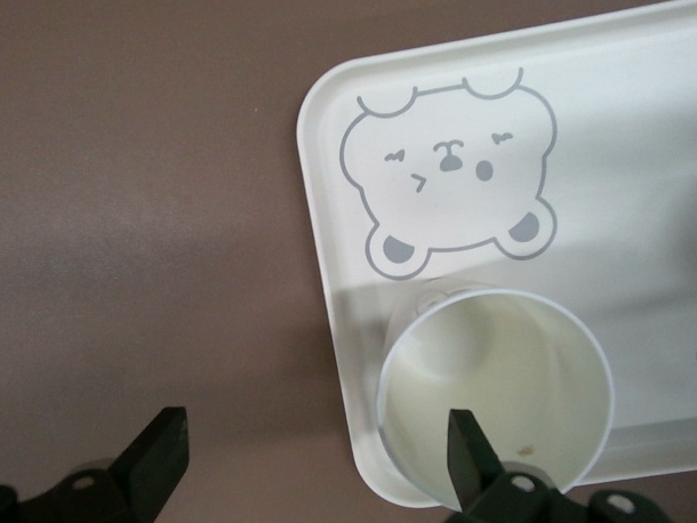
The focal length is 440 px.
Q: What's the z-distance of the spot at pixel (560,174) from the camera? Tell me briefly.
A: 0.213 m.
Q: Estimate the distance from the camera to the spot at pixel (438,129). Answer in a sentence.
A: Its depth is about 0.212 m.
Q: i need the depth for the spot at pixel (229,138)
Tell me briefly.
A: Close to 0.215 m.
